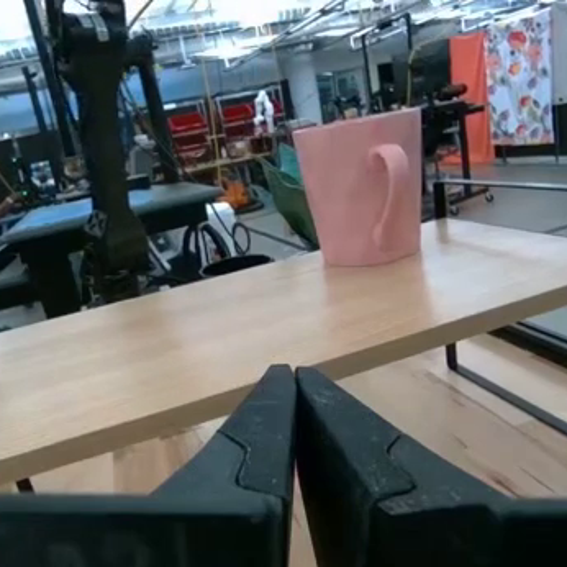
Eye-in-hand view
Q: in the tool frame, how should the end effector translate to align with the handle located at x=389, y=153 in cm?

Right by 9.2 cm, up by 1.9 cm

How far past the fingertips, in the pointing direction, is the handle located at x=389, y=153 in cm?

Roughly 27.6 cm

